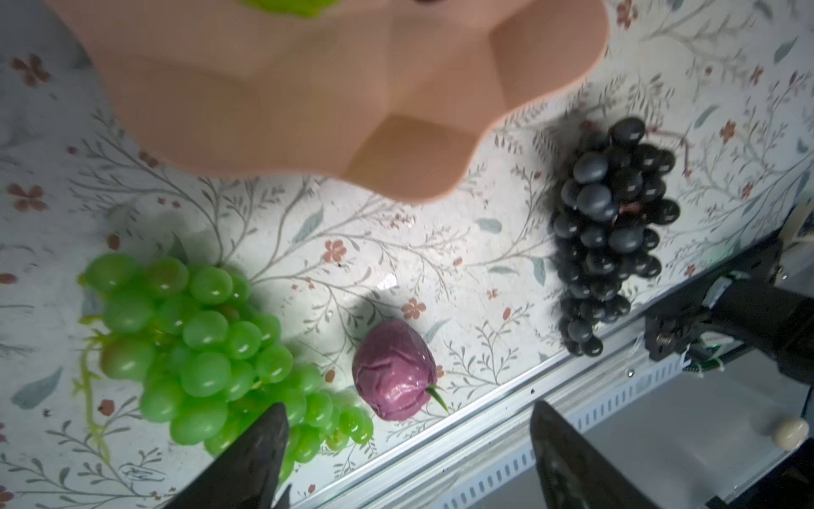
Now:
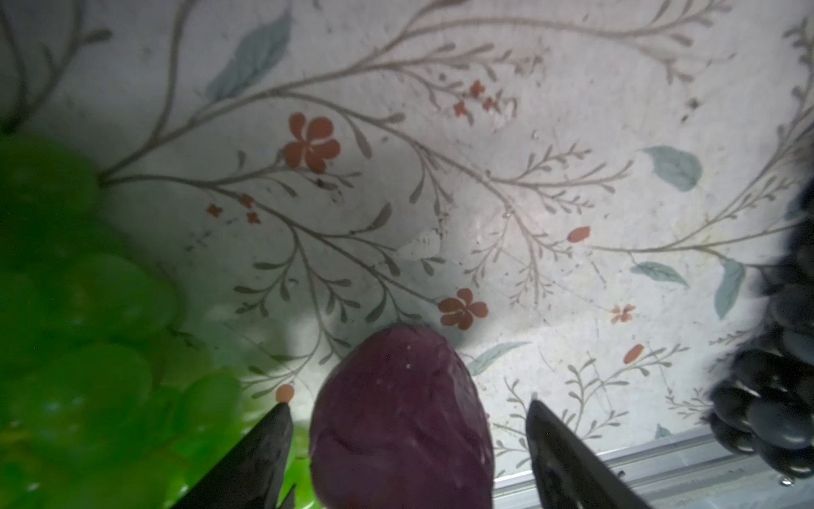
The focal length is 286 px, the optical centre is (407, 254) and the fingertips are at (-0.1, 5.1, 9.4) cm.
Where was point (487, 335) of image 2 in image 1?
[428, 319]
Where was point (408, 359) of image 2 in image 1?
[390, 331]
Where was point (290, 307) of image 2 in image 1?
[330, 325]
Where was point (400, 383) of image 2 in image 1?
[388, 340]
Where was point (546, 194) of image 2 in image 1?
[437, 248]
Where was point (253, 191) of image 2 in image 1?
[311, 275]
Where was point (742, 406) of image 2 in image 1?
[568, 328]
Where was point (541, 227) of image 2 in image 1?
[439, 262]
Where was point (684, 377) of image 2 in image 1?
[540, 321]
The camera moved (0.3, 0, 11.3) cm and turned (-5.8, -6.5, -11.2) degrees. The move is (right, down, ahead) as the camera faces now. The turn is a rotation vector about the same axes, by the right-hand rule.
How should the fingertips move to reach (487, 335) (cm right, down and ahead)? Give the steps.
Match in image 1: (428, 319)
Lens distortion: small
Without the rotation = (428, 319) rotated by (5.8, 6.5, 11.2) degrees = (450, 296)
Disparity in y = 296 - 335 = -39 px
Pixels from centre = 296 - 254 = 42 px
Depth = (focal length * move down - pixels from centre * move ahead) / disparity = (286 * 0 - 42 * 11.3) / (-39) = (0 - 474.6) / (-39) = -474.6 / (-39) = 12.2 cm
Right of the camera ≈ 3.4 cm
Down from the camera ≈ 3.2 cm
From the fingertips = (right, down, depth) - fingertips = (3.4, 3.2, 12.2) - (-0.1, 5.1, 9.4) = (3.5, -1.9, 2.8) cm
Between the fingers? no
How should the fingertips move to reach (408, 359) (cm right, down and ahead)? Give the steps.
Match in image 1: (390, 331)
Lens distortion: small
Without the rotation = (390, 331) rotated by (5.8, 6.5, 11.2) degrees = (411, 299)
Disparity in y = 299 - 359 = -60 px
Pixels from centre = 299 - 254 = 45 px
Depth = (focal length * move down - pixels from centre * move ahead) / disparity = (286 * 0 - 45 * 11.3) / (-60) = (0 - 508.5) / (-60) = -508.5 / (-60) = 8.5 cm
Right of the camera ≈ 0.0 cm
Down from the camera ≈ 2.9 cm
From the fingertips = (right, down, depth) - fingertips = (0.0, 2.9, 8.5) - (-0.1, 5.1, 9.4) = (0.1, -2.2, -0.9) cm
Between the fingers? no
